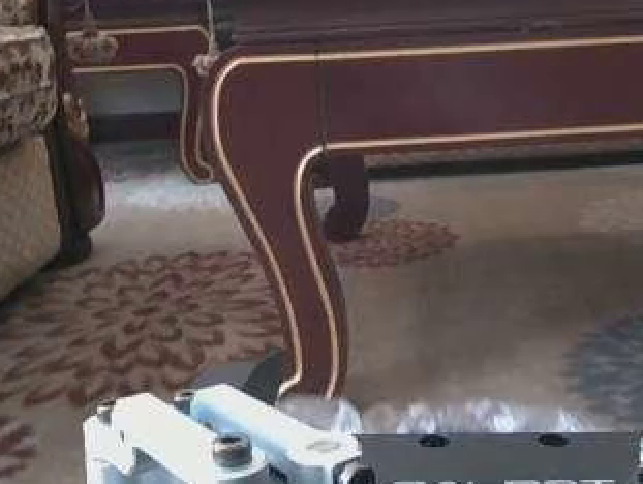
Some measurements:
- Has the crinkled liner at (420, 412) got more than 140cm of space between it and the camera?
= no
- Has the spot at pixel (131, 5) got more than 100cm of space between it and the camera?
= yes
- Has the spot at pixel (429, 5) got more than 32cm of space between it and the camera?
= yes
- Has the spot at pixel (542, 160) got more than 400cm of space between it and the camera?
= no
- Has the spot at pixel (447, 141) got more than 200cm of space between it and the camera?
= no
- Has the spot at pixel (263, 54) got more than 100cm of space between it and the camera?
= no
